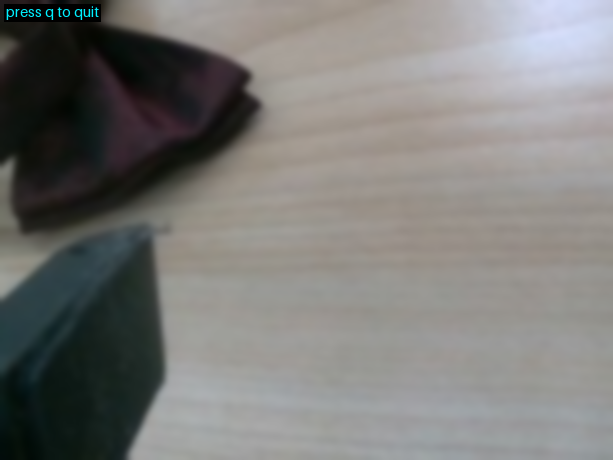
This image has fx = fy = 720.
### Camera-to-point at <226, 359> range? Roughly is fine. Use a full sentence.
The distance between the lens and the point at <226, 359> is 14 cm.

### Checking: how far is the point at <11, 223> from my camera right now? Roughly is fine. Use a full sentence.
The point at <11, 223> lies at roughly 17 cm from the camera.

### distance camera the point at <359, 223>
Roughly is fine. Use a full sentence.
In camera coordinates, the point at <359, 223> has a depth of 15 cm.

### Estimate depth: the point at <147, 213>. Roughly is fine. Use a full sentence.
From where the picture was taken, the point at <147, 213> is about 17 cm away.

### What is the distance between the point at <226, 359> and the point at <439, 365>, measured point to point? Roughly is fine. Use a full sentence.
The vector from the point at <226, 359> to the point at <439, 365> has a length of 4 cm.

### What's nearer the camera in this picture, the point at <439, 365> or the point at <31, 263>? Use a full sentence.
The nearer to the camera, of the point at <439, 365> and the point at <31, 263>, is the point at <439, 365>.

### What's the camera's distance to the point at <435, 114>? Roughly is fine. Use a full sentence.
The point at <435, 114> is at a depth of 16 cm.

